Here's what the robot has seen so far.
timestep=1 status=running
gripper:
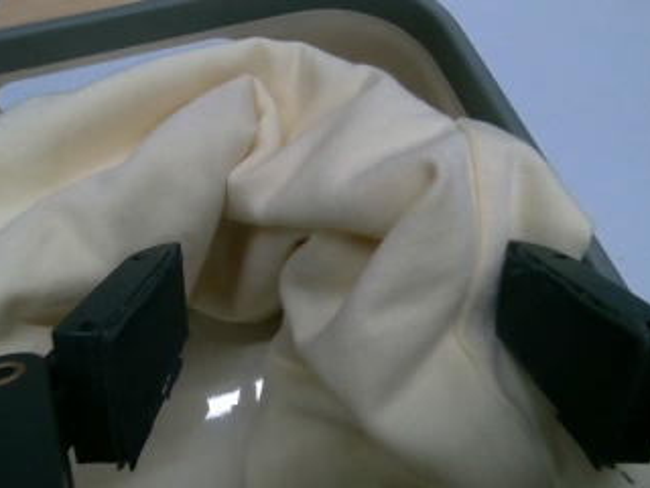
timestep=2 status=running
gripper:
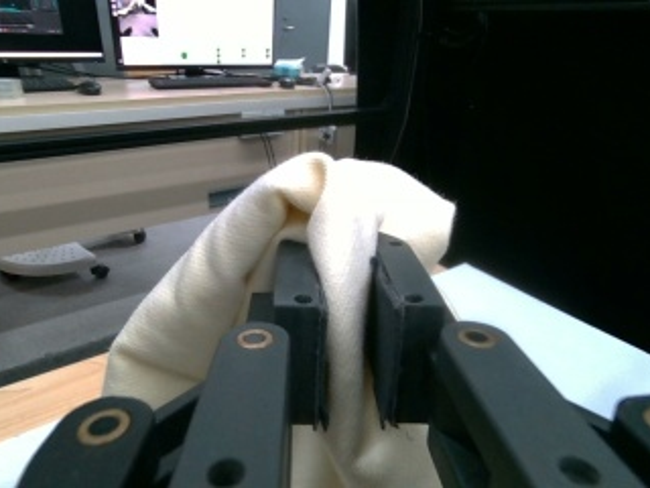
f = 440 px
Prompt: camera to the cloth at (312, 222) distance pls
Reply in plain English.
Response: Depth: 9.9 cm.

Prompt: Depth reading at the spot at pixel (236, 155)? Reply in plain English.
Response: Close to 154.5 cm.

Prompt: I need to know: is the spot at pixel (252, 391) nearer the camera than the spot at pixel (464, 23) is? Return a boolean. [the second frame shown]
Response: True

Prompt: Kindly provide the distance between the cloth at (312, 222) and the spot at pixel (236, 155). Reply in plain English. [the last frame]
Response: I get 151.1 cm.

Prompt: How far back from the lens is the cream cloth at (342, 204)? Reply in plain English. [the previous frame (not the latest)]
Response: Looks like 9.3 cm.

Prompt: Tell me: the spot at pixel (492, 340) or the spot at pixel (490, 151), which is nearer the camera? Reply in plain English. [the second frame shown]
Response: The spot at pixel (492, 340), by the look of it.

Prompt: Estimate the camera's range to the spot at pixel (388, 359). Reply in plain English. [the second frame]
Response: Somewhere near 8.4 cm.

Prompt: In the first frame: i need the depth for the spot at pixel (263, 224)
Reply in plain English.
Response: Its depth is about 10.9 cm.

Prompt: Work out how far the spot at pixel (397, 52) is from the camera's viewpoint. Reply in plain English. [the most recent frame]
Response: It's 142.4 cm away.

